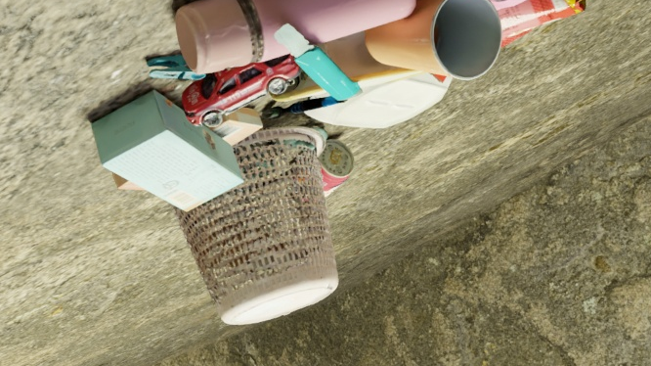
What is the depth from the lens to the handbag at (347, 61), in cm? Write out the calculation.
Opposite edges: (277, 103), (417, 71)
Real span parallel to the image plane ≈ 15.3 cm
Span in pixels = √((417 - 277)² + (103 - 71)²) = 144 px
Focal length ≈ 900 px
Depth = focal length · real span / span in pixels = 900 · 15.3 / 144 = 95.6 cm
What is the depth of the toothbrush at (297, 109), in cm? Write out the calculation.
Opposite edges: (264, 110), (339, 101)
Real span parallel to the image plane ≈ 8.3 cm
Span in pixels = √((339 - 264)² + (110 - 101)²) = 76 px
Depth = focal length · real span / span in pixels = 900 · 8.3 / 76 = 98.3 cm
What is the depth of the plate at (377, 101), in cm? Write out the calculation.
Opposite edges: (304, 110), (444, 96)
Real span parallel to the image plane ≈ 18.1 cm
Span in pixels = √((444 - 304)² + (110 - 96)²) = 141 px
Depth = focal length · real span / span in pixels = 900 · 18.1 / 141 = 115.5 cm
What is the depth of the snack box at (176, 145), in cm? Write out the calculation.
Opposite edges: (108, 114), (221, 195)
Real span parallel to the image plane ≈ 14.1 cm
Span in pixels = √((221 - 108)² + (195 - 114)²) = 139 px
Depth = focal length · real span / span in pixels = 900 · 14.1 / 139 = 91.3 cm
